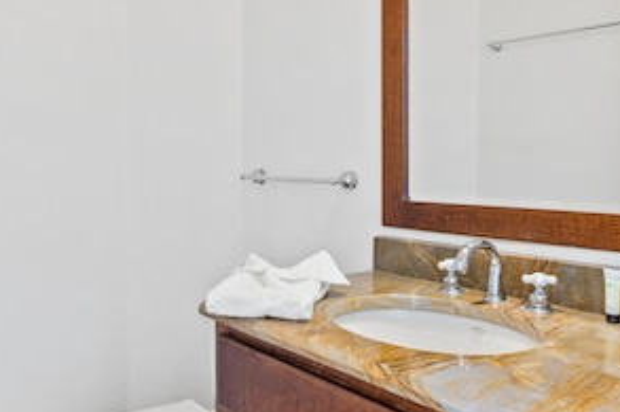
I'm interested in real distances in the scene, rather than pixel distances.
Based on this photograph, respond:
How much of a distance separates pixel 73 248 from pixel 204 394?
66cm

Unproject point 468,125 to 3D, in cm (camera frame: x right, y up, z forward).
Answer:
(37, 19, 145)

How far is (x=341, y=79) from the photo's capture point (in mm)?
1714

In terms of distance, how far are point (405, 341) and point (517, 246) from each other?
1.04 ft

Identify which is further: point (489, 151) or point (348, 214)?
point (348, 214)

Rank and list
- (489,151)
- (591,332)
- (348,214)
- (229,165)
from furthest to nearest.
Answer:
1. (229,165)
2. (348,214)
3. (489,151)
4. (591,332)

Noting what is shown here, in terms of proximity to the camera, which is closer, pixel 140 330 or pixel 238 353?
pixel 238 353

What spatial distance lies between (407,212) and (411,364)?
697 millimetres

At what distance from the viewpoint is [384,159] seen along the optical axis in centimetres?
160

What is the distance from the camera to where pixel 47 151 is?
1.98 meters

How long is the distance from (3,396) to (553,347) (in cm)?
170

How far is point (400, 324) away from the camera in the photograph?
1305 mm

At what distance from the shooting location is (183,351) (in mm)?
2133

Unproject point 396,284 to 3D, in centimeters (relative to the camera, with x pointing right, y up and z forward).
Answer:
(20, -18, 143)

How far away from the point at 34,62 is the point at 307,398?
149cm

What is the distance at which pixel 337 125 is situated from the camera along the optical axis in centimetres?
174

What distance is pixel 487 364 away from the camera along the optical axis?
2.89 ft

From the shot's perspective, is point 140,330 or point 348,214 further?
point 140,330

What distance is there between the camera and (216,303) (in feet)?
3.85

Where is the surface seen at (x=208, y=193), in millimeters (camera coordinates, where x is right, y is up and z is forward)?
(-346, 46, 2077)

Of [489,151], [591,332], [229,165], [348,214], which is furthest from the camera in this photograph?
[229,165]

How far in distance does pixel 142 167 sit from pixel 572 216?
1.42 metres

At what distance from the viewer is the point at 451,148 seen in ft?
4.83
